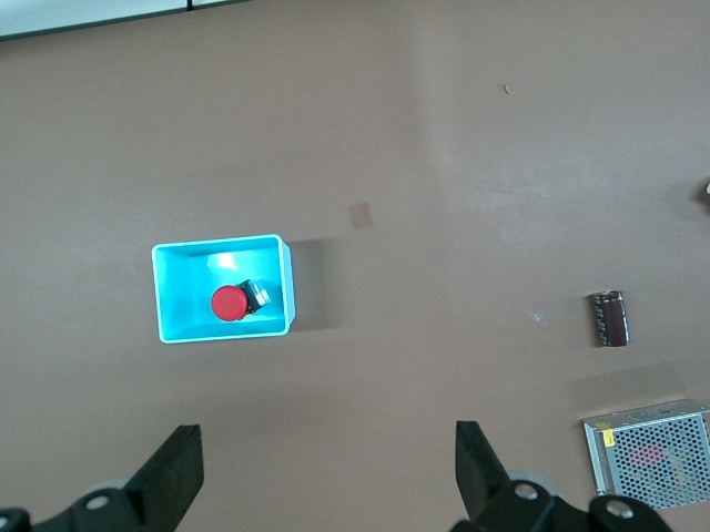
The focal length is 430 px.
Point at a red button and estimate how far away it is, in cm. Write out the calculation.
Location: (227, 302)
Opposite edges: (211, 303), (246, 303)
Size in the image = 246 - 211 = 35 px
Real size ≈ 3.7 cm
Distance from the camera = focal length × real size / size in the image = 430 × 3.7 / 35 = 45.5 cm
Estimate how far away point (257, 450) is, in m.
0.531
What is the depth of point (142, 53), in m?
0.533
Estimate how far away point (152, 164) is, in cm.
53.4
